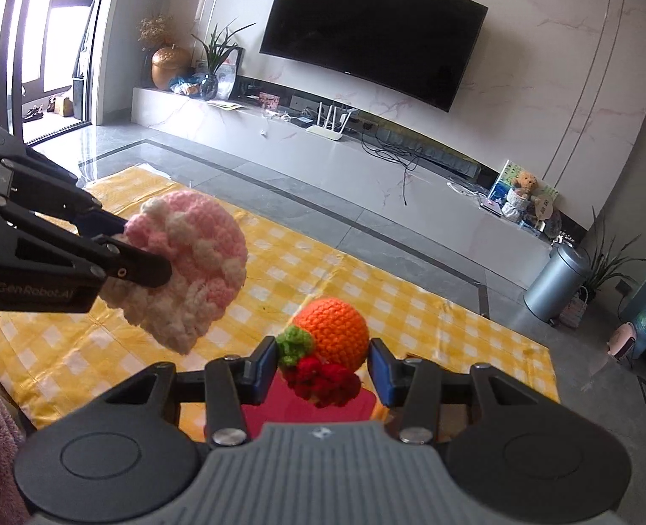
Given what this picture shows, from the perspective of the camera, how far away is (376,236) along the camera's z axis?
1628 millimetres

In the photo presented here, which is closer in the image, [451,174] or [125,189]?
[125,189]

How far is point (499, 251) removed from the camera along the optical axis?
1.620 meters

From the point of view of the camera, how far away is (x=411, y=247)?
1628 mm

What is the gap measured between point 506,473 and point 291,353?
0.092 meters

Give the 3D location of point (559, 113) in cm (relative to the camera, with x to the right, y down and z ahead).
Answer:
(135.4, -86.8, 129.2)

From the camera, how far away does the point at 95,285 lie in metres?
0.094

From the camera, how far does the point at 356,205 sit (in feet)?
5.998

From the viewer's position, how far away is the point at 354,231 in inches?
63.16

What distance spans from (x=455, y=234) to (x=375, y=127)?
800 millimetres

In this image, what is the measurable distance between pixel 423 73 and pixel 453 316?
56.62 inches

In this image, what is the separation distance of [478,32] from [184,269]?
182.7cm

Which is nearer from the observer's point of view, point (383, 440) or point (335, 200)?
point (383, 440)

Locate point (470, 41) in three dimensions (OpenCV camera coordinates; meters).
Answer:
(0.770, -1.171, 1.235)

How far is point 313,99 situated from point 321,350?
2.044 m

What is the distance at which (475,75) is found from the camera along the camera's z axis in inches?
55.31

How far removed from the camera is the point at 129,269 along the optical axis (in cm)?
12.6

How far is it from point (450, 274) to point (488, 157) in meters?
0.763

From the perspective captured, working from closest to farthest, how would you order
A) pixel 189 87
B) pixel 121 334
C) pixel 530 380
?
pixel 121 334
pixel 530 380
pixel 189 87

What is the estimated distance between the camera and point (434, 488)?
1.64 inches

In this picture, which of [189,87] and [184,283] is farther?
[189,87]

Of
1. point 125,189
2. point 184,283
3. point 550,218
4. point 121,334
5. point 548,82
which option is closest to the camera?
point 184,283

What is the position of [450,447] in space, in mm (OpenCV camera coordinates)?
(25, 36, 51)
